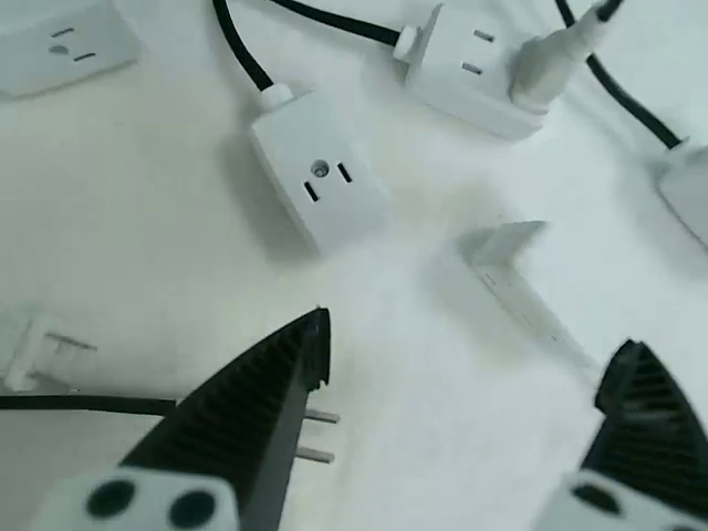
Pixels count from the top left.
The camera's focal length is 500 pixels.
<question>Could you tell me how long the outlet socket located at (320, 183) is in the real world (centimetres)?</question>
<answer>~5.0 centimetres</answer>
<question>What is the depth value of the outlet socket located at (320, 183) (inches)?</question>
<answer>~6.2 inches</answer>
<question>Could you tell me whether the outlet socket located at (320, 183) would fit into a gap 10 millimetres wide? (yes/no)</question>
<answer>no</answer>
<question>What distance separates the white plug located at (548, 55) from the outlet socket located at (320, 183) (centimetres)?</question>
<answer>~7.9 centimetres</answer>
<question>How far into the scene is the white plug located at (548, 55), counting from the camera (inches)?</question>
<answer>~6.1 inches</answer>
